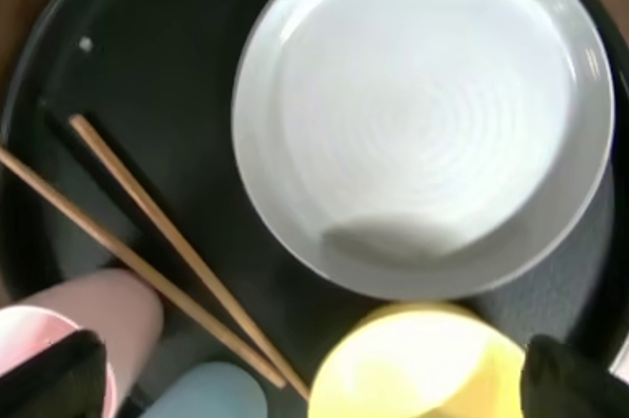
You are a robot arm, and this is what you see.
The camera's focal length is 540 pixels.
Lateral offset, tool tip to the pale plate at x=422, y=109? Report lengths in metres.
Just about 0.058 meters to the right.

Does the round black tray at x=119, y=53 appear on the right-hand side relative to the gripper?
no

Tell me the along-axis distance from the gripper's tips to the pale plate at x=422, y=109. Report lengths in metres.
Estimated 0.198 meters.

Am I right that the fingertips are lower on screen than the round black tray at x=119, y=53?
Yes.

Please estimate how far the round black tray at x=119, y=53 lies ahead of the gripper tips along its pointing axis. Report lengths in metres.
0.230 meters from the fingertips.

